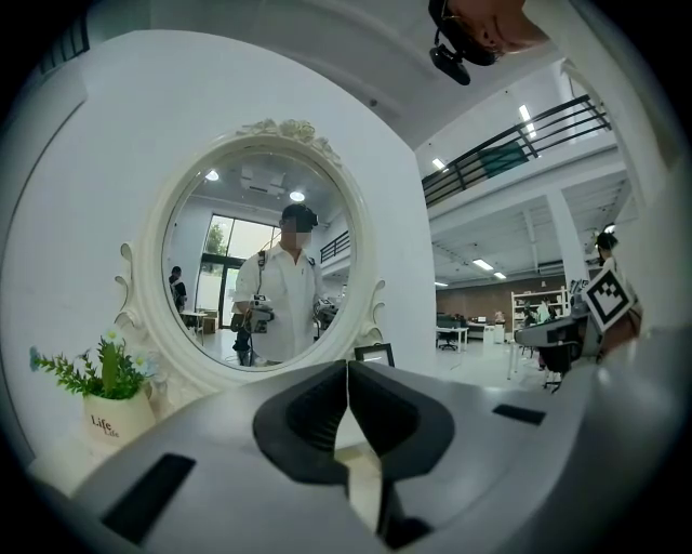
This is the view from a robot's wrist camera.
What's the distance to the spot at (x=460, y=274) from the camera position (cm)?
458.3 centimeters
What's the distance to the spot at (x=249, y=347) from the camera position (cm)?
30.3 centimeters
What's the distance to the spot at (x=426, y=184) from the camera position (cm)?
297.3 centimeters
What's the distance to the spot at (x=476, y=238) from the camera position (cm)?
279.9 centimeters
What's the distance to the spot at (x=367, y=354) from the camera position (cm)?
37.6 centimeters
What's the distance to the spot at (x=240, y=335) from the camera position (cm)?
30.0 centimeters
